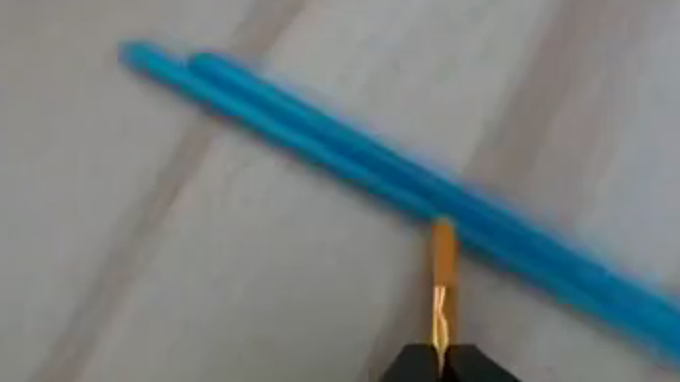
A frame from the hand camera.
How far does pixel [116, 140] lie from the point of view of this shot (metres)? 0.095
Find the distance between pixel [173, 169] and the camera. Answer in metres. 0.095
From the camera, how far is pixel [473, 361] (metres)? 0.093
